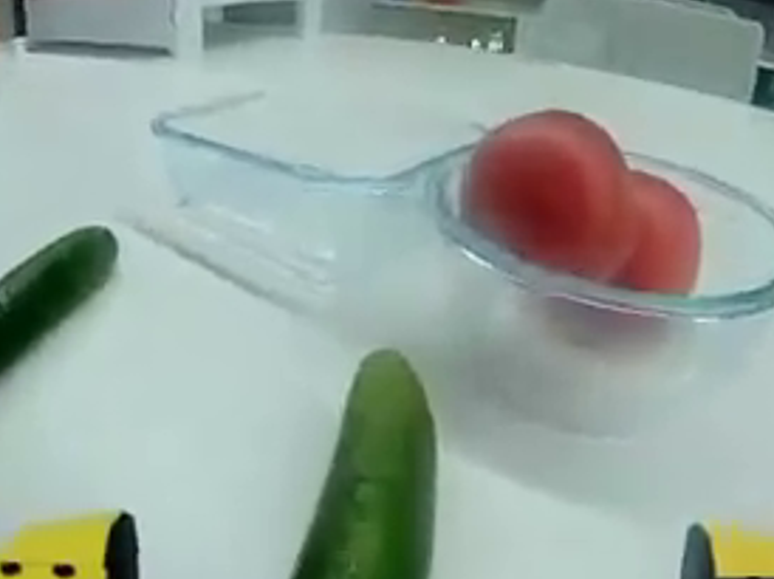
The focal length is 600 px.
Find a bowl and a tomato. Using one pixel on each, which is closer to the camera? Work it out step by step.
Bowl: at (518, 343), depth ≈ 25.7 cm
Tomato: at (549, 179), depth ≈ 19.5 cm
Comparison: 19.5 < 25.7
Closer to the camera: tomato
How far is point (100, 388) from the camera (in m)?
0.21
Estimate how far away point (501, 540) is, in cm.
16.5
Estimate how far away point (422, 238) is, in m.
0.33
